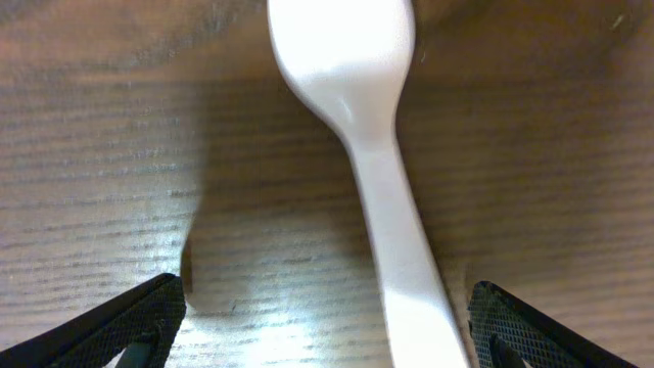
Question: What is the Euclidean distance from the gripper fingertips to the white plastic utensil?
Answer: approx. 7.3 centimetres

